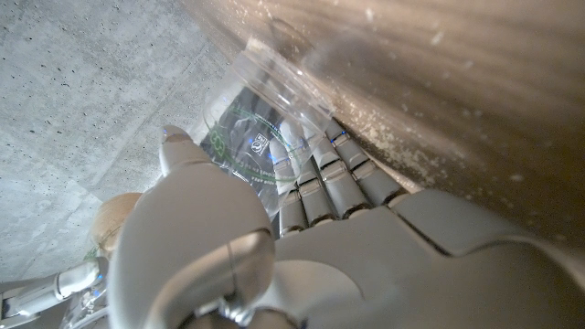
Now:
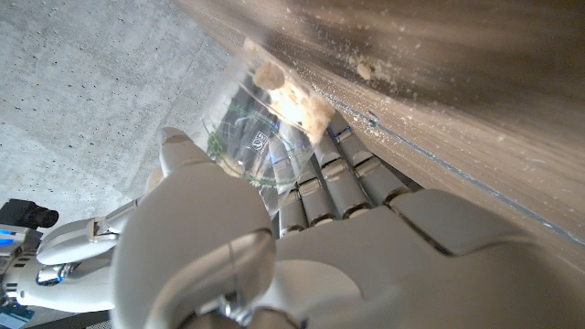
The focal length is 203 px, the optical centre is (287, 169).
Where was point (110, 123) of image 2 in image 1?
[85, 113]
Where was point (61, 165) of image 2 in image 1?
[17, 151]
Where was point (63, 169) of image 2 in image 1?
[18, 155]
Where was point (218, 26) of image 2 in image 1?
[217, 36]
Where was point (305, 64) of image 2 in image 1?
hidden
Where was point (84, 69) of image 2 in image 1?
[64, 52]
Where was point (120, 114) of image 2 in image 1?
[98, 105]
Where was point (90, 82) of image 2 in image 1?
[68, 66]
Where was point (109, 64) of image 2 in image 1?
[94, 51]
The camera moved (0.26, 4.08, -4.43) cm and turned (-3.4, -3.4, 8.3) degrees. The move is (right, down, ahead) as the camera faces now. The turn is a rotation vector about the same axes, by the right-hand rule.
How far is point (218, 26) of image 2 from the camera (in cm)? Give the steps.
In image 1: (217, 36)
Lens distortion: small, but non-square pixels can throw off triangulation
Depth ~ 41.2 cm
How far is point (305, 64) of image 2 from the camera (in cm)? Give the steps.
In image 1: hidden, so can't triangulate
Depth ~ 24.5 cm
